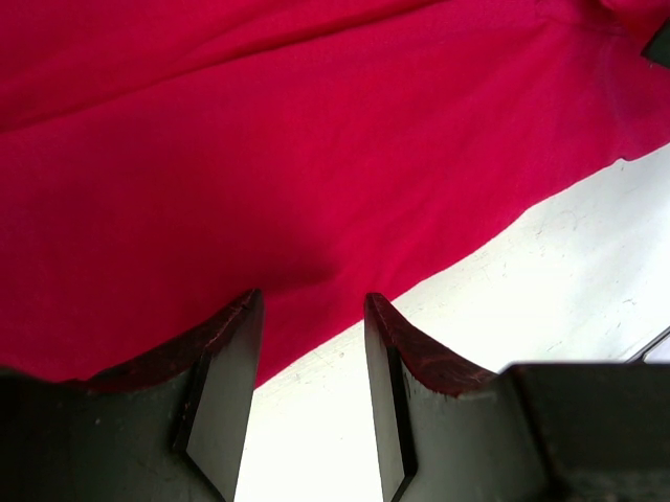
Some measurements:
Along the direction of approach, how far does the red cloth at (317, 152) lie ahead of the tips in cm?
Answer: 3.0 centimetres
